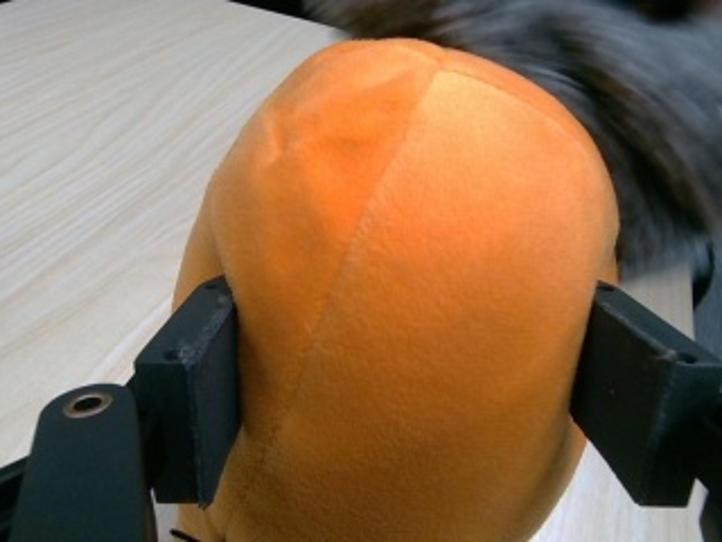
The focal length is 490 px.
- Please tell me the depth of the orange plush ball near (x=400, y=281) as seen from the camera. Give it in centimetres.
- Approximately 7.4 centimetres
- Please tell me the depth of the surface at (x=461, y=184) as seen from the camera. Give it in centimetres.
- Approximately 7.6 centimetres
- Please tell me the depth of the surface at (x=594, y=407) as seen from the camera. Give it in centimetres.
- Approximately 8.5 centimetres
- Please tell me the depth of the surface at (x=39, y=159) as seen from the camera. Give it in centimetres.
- Approximately 28.8 centimetres
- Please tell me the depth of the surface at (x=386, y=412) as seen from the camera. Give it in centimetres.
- Approximately 7.6 centimetres
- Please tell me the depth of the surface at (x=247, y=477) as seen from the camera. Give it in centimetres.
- Approximately 8.4 centimetres
